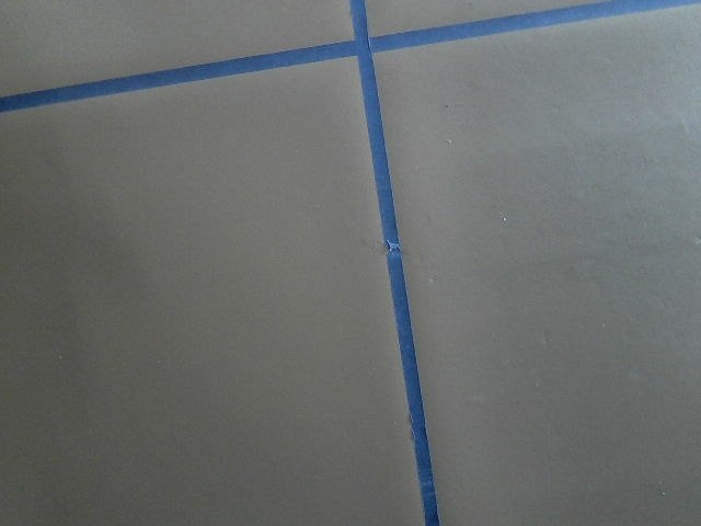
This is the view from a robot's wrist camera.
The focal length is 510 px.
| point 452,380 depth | 340 millimetres |
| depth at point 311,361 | 339 millimetres |
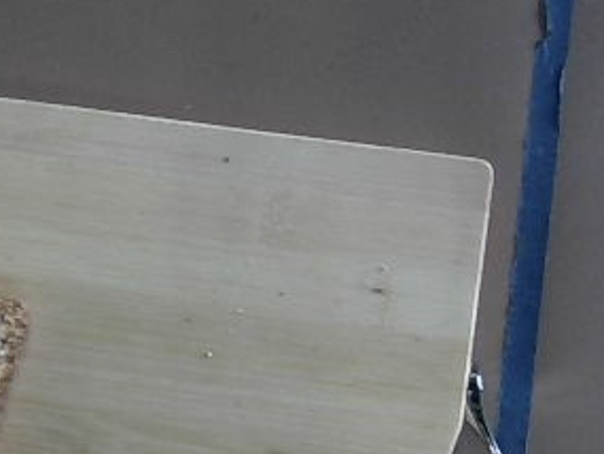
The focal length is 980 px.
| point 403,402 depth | 299 millimetres |
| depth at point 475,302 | 299 millimetres |
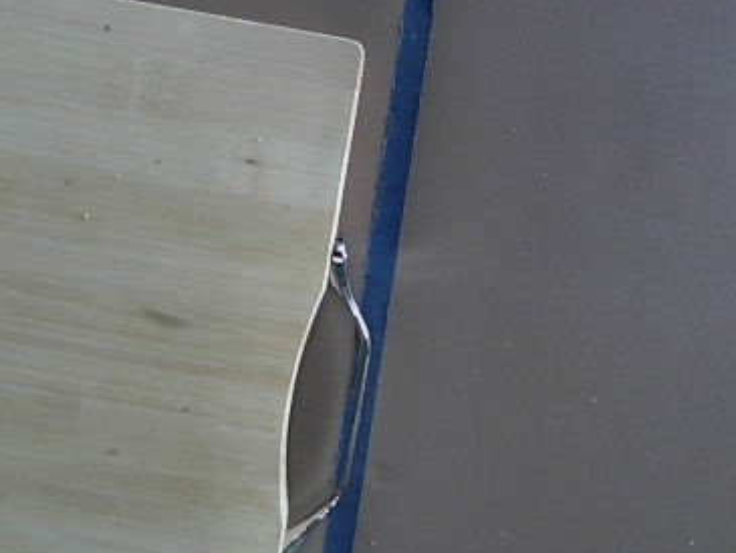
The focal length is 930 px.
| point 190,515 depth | 316 millimetres |
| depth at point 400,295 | 318 millimetres |
